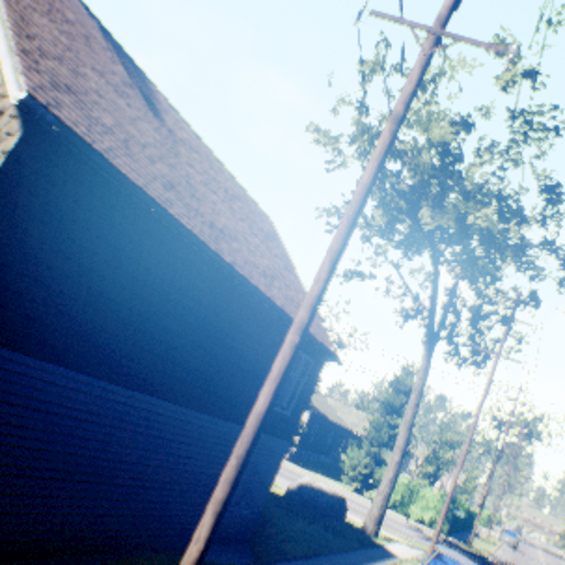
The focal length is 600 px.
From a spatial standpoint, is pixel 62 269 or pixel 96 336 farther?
pixel 96 336

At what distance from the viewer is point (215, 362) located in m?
16.2

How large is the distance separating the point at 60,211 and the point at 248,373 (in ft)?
28.4

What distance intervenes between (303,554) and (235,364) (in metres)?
6.08

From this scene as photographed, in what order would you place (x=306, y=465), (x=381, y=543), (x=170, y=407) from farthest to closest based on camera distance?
(x=306, y=465) → (x=381, y=543) → (x=170, y=407)

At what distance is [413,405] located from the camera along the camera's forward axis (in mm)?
29055

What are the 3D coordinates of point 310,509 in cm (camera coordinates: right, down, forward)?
(148, 996, 2739)

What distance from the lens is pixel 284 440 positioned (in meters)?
21.6

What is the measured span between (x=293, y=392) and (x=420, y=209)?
12.6m

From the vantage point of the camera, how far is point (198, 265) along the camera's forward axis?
563 inches

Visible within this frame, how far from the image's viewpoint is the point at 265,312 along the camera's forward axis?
17.6 m

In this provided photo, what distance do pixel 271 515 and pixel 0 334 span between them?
599 inches

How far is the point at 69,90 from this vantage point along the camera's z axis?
10886 millimetres

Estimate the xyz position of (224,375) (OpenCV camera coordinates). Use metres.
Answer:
(-1.41, 2.45, 16.82)

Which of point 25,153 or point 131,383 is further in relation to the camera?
point 131,383

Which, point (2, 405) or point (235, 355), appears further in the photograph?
point (235, 355)

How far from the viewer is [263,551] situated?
64.8ft

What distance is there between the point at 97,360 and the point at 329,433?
165 feet

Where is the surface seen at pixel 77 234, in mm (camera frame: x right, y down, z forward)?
(-3469, -905, 11129)

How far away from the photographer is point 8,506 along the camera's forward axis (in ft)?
39.2

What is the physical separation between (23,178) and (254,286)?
7290 millimetres

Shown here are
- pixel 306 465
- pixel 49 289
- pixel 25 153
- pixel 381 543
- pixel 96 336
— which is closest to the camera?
pixel 25 153

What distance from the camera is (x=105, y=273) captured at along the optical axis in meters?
12.0
